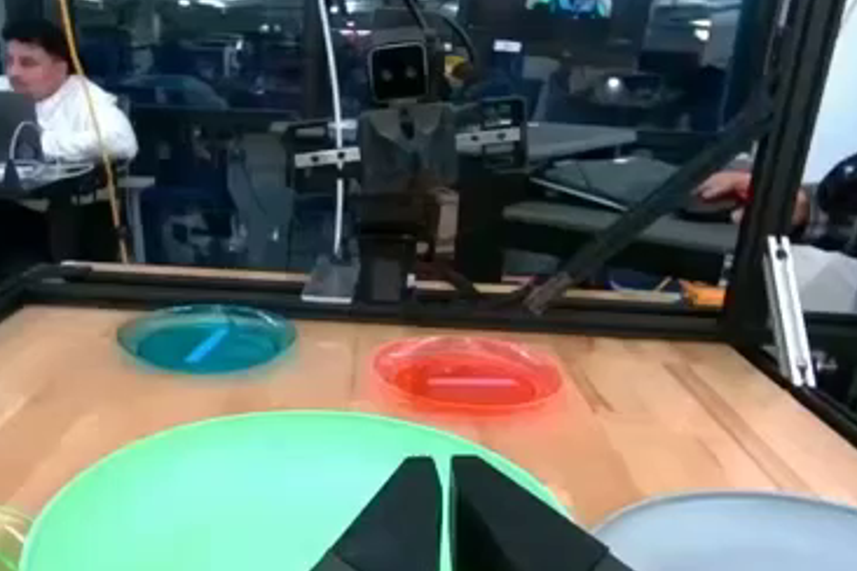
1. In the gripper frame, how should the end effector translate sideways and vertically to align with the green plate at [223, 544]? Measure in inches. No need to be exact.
Left 3 in / down 7 in.
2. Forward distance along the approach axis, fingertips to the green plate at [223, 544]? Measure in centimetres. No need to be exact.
25 cm.
